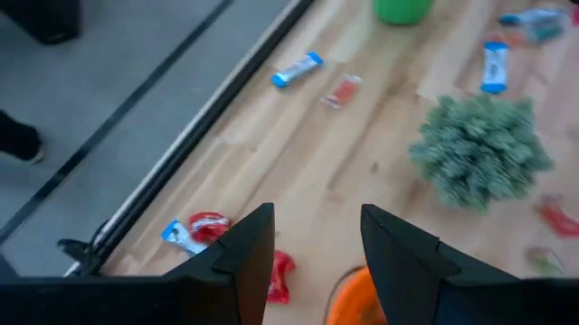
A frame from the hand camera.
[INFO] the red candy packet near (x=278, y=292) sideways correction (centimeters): left 2.9
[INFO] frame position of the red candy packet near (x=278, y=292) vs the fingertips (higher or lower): lower
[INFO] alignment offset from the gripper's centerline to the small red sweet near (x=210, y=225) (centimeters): left 12.9 / down 17.0
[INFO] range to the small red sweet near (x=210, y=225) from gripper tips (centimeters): 34.4
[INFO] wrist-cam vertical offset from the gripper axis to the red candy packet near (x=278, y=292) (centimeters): down 23.5
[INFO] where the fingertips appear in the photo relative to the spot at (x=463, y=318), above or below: above
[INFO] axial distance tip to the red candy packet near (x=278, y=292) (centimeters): 20.8
